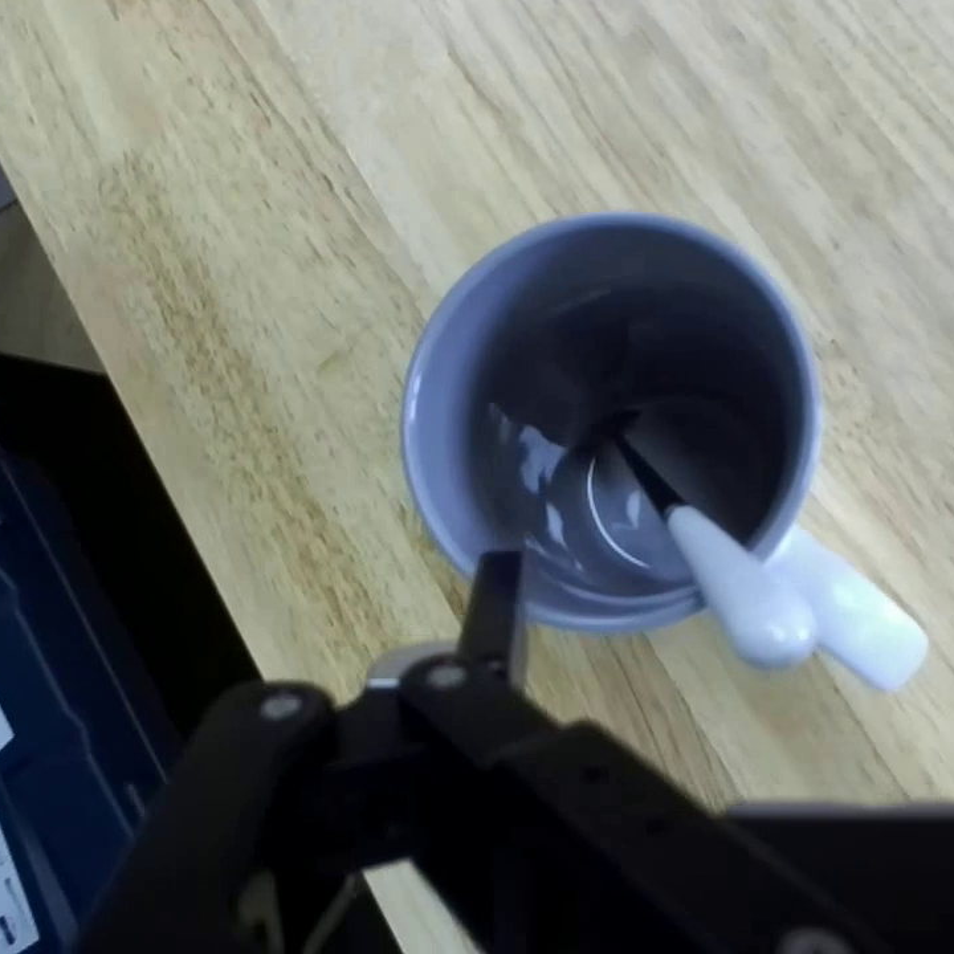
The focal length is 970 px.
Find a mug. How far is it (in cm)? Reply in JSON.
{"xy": [616, 316], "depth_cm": 23.9}
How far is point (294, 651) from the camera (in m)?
0.336
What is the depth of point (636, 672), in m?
0.310
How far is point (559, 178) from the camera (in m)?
0.336
